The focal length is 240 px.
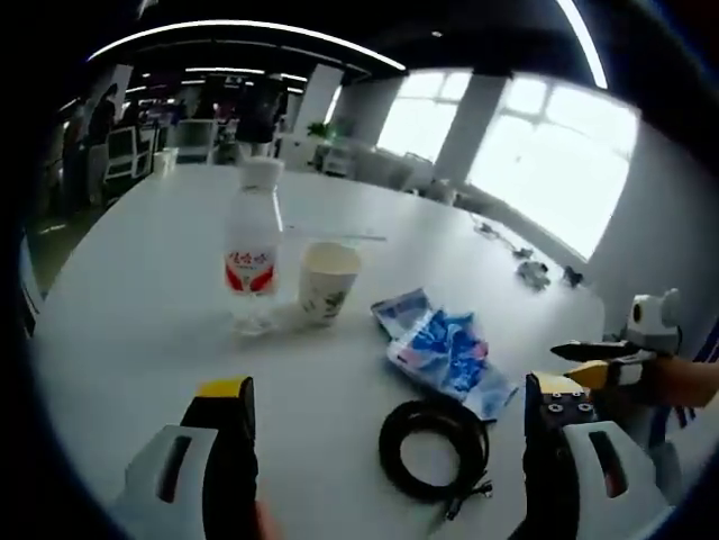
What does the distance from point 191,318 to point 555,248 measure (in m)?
2.534

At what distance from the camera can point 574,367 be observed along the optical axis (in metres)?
0.381

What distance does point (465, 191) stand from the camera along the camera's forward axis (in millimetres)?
2671

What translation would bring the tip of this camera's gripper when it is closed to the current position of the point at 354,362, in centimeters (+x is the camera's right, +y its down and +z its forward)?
(-2.9, 4.2, 12.5)

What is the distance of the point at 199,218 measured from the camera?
36.8cm

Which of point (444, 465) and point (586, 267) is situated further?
point (586, 267)

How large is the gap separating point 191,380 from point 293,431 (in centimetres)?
10.7

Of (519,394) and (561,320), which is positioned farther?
(561,320)

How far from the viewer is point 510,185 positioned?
7.278 ft

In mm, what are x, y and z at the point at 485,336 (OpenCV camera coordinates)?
(176, 101, 374)

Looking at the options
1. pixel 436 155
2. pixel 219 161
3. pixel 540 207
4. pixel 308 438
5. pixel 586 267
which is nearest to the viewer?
pixel 308 438

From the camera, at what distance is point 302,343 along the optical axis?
0.804ft

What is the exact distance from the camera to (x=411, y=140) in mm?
3436

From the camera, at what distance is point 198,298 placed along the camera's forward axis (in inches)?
9.01

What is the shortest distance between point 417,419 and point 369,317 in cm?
15.3

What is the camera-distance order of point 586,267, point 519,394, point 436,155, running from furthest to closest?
point 436,155 > point 586,267 > point 519,394

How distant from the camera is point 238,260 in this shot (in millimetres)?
171

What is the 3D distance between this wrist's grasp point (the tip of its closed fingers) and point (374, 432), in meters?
0.110

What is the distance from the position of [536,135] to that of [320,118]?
4.601 m

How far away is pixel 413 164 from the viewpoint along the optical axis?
2.164m

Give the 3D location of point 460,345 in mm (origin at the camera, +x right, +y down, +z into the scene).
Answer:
(99, 87, 288)

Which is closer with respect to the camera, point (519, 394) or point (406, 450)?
point (406, 450)

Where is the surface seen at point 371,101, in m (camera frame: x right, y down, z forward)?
(-0.256, -3.823, 4.165)

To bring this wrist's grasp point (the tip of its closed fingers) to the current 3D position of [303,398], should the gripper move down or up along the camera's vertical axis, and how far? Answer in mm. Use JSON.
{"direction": "down", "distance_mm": 61}

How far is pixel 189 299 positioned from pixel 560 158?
280.4cm

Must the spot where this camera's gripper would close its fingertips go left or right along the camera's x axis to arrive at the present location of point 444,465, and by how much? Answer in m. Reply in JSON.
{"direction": "right", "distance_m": 0.061}

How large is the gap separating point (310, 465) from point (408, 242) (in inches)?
21.49
